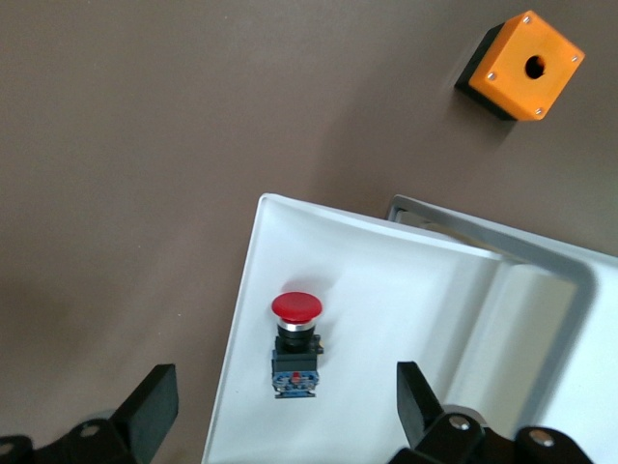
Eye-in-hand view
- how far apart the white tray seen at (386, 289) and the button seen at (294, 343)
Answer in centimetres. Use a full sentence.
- From the white tray seen at (386, 289) to the button seen at (294, 343) it is 8.6 centimetres.
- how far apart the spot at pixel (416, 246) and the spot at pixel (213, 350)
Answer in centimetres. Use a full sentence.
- From the spot at pixel (416, 246) to the spot at pixel (213, 350) it is 30.4 centimetres.
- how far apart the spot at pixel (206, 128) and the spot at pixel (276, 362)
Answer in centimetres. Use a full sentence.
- From the spot at pixel (206, 128) to the spot at pixel (276, 362) it is 25.8 centimetres.
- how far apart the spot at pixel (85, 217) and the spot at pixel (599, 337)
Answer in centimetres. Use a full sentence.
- From the spot at pixel (85, 217) to the spot at pixel (599, 337) it is 45.9 centimetres.
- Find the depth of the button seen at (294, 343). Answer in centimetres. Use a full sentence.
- From where the picture was taken, the button seen at (294, 343) is about 28.0 centimetres away.
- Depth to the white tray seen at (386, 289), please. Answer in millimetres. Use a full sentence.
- The white tray seen at (386, 289) has a depth from the camera of 304 millimetres.
